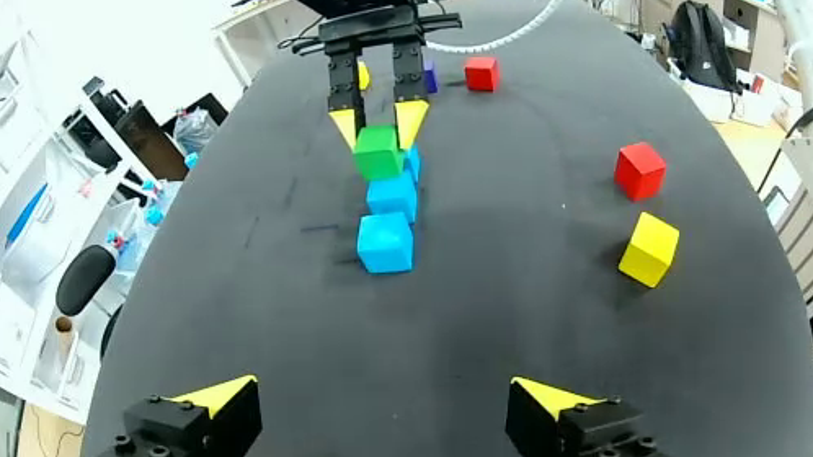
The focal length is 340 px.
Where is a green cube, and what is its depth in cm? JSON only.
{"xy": [377, 155], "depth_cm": 23.6}
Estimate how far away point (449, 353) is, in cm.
19.5
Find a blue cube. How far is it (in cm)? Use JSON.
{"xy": [386, 234], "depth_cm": 22.4}
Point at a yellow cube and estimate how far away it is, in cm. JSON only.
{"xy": [647, 261], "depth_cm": 16.3}
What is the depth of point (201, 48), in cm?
210.4
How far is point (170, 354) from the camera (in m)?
0.26
